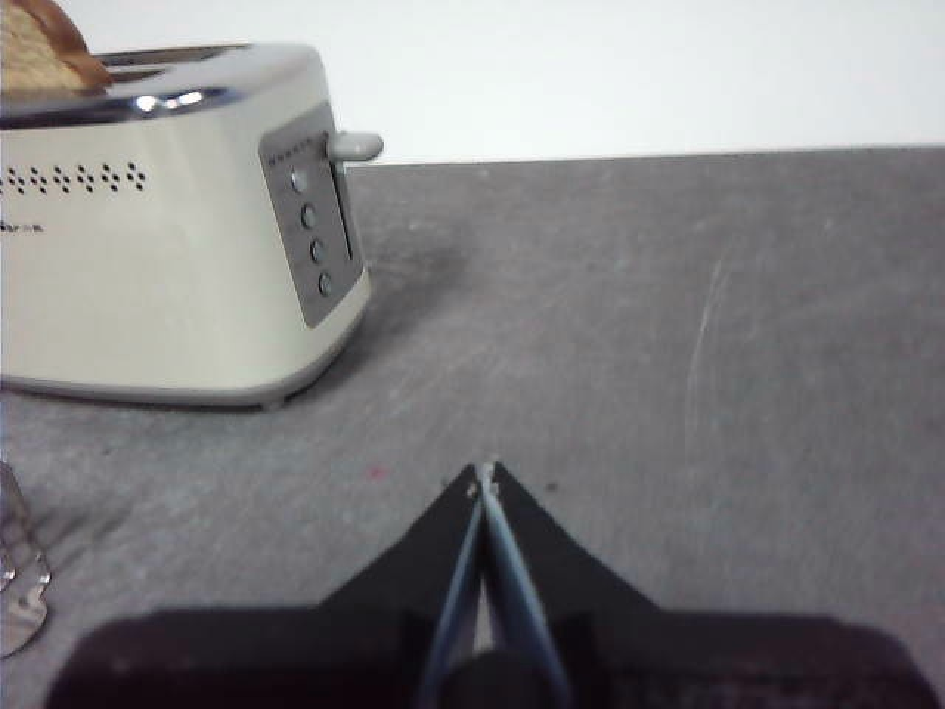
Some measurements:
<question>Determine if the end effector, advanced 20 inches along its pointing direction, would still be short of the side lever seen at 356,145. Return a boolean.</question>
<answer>false</answer>
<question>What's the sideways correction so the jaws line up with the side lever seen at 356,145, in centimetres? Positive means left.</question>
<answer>+7.2</answer>
